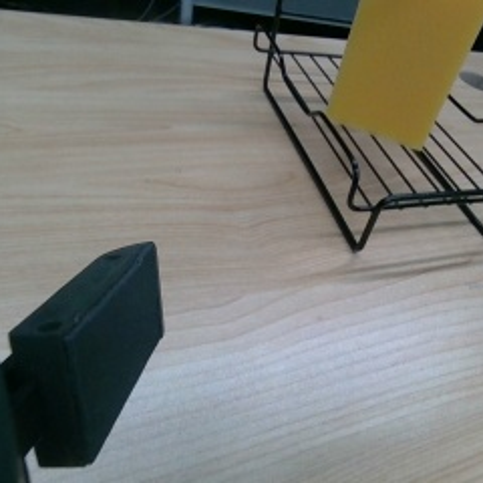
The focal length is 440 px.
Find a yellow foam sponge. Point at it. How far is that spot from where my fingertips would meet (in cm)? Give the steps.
Where the fingertips would meet: at (329, 266), depth ≈ 11.2 cm
Yellow foam sponge: at (413, 35), depth ≈ 24.6 cm
Ahead = object depth - fingertip depth = 24.6 - 11.2 = 13.4 cm
Right of the fingertips ≈ 6.1 cm
Down from the fingertips ≈ -12.3 cm
Straight-line distance = √(ahead² + right² + down²) = √(13.4² + 6.1² + (-12.3)²) = 19.2 cm
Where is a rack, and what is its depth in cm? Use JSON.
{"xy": [401, 178], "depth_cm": 33.0}
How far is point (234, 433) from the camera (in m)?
0.176
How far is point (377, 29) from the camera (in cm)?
24.8
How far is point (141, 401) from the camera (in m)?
0.177
